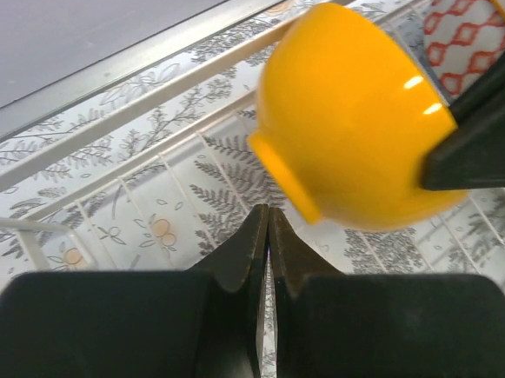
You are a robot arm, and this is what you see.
Straight-line distance, the orange-yellow bowl at (352, 117) to the dish rack at (157, 208)?
A) 79 millimeters
B) 168 millimeters
C) 357 millimeters

B

Can you tell whether the orange-yellow bowl at (352, 117) is broader than 34 millimeters?
A) Yes
B) No

A

How far is the orange-yellow bowl at (352, 117) from where the picture was taken?
A) 172 millimeters
B) 259 millimeters
C) 114 millimeters

C

